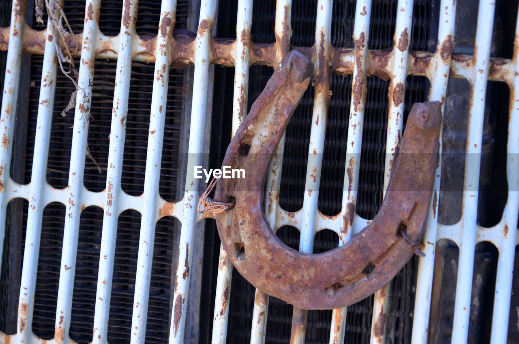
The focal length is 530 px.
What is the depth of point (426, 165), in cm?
31.1
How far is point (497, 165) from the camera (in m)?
0.370
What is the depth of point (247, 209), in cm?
32.8
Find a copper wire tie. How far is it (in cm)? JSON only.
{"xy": [212, 203], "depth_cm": 33.1}
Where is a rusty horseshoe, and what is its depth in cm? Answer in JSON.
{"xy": [349, 258], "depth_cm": 31.8}
